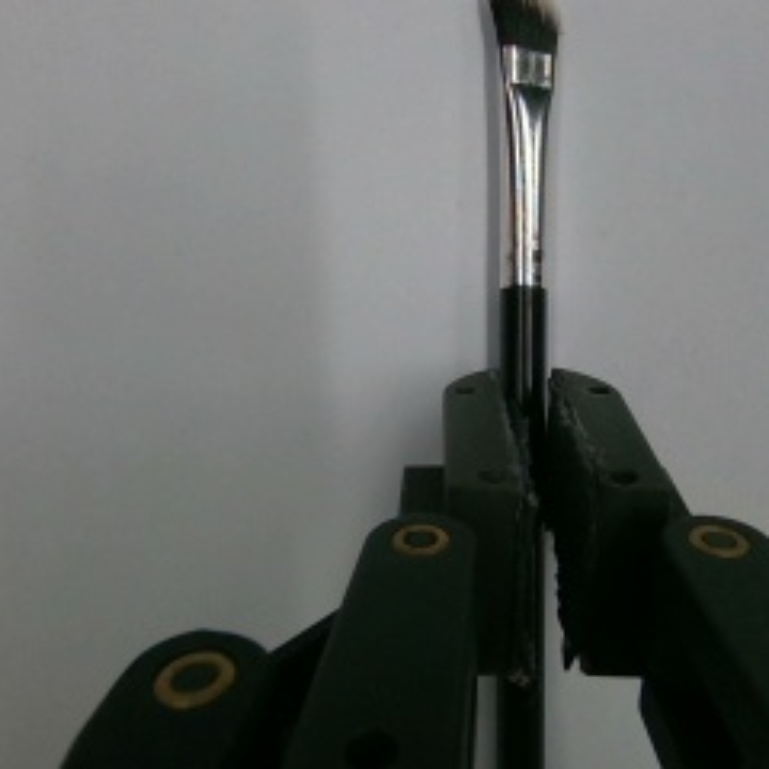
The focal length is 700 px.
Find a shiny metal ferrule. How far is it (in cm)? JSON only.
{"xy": [527, 65], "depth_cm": 10.7}
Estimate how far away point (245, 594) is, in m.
0.111
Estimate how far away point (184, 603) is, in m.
0.111
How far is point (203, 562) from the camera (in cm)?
11.1
